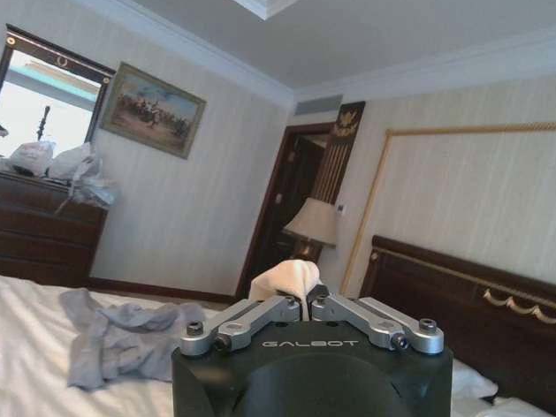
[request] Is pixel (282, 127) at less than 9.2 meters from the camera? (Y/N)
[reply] Y
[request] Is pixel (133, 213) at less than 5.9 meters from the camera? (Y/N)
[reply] Y
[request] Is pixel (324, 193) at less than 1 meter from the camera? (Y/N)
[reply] N
